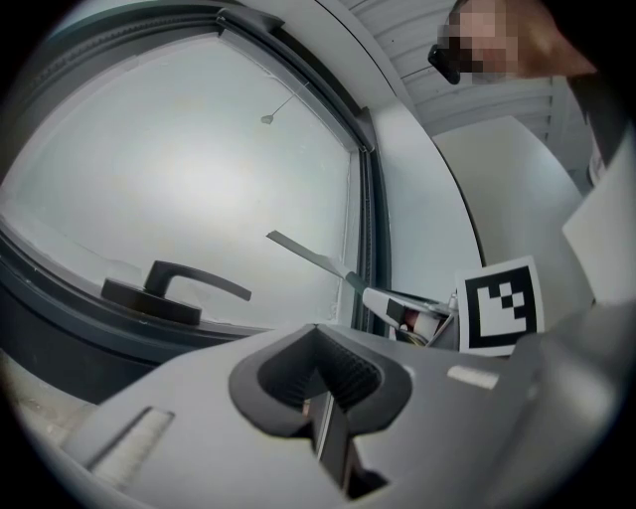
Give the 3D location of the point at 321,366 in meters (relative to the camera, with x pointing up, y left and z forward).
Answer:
(-0.081, -0.003, 0.095)

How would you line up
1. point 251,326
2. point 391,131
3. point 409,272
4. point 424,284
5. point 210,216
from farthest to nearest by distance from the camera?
point 391,131 > point 409,272 > point 424,284 > point 251,326 > point 210,216

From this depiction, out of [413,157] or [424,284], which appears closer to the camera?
[424,284]

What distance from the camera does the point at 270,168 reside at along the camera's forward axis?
0.289 meters

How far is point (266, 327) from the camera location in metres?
0.234

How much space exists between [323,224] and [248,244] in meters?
0.215

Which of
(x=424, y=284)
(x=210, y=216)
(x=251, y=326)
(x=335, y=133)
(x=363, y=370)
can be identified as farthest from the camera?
(x=335, y=133)

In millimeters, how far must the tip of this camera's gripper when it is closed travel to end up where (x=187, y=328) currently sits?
148

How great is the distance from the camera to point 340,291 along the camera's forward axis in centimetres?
39.9

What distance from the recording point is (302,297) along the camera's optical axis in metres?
0.305

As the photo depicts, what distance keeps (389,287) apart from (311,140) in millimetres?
510

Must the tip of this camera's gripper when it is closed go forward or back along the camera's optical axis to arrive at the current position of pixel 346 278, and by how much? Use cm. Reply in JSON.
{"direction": "forward", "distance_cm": 13.7}

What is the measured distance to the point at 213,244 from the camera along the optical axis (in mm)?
193

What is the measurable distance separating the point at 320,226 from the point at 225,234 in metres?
0.235

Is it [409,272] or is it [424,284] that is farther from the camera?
[409,272]

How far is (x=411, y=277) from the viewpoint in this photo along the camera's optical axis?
368 millimetres

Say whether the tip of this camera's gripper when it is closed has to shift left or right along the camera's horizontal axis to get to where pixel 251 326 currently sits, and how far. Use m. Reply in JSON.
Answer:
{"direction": "left", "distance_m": 0.111}

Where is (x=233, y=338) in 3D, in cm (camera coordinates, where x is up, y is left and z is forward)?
(-10.1, 10.1, 15.4)

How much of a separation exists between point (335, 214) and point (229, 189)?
0.304 m

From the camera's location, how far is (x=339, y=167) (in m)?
0.517

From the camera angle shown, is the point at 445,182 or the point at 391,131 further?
the point at 391,131

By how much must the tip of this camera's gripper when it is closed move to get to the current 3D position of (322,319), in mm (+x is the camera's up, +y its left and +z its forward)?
(-99, -5, 230)

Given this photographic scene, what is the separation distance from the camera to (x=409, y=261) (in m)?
0.386

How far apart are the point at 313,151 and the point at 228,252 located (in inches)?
15.80

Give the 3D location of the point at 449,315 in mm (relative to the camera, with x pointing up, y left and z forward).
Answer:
(-46, -100, 87)

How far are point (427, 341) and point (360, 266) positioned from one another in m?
0.298

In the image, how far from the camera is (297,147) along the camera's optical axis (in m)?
0.363
